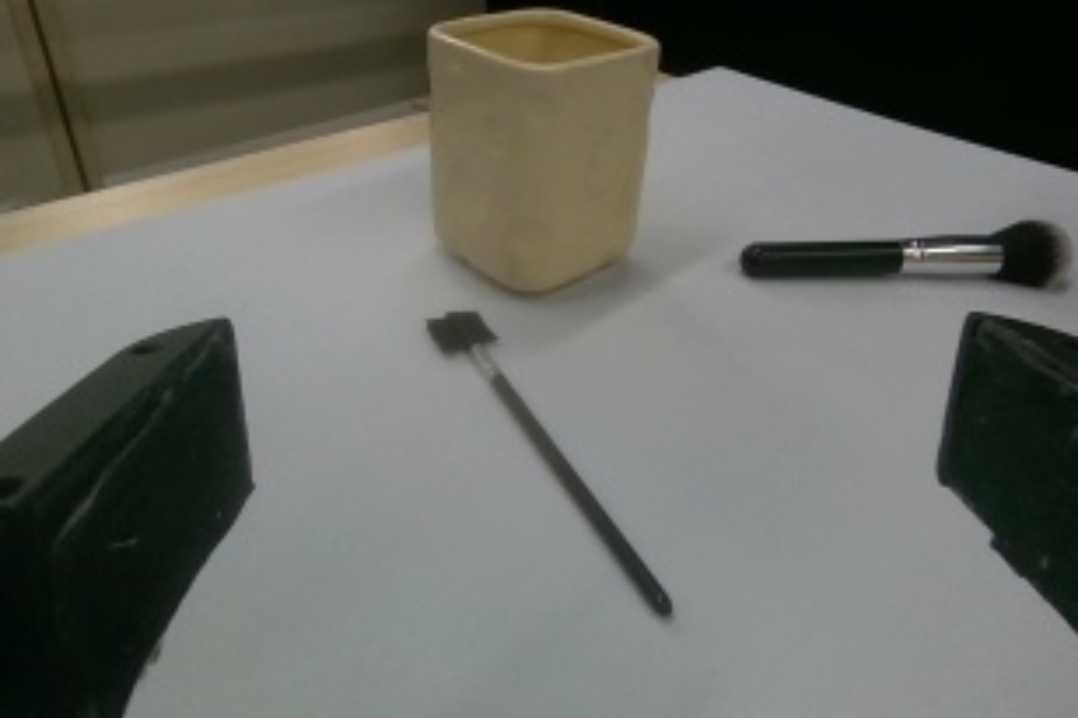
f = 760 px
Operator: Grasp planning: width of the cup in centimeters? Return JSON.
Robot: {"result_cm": 9.6}
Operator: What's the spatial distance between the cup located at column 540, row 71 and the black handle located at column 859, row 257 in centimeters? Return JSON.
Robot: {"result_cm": 19.0}
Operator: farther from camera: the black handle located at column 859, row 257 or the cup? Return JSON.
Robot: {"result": "black handle"}
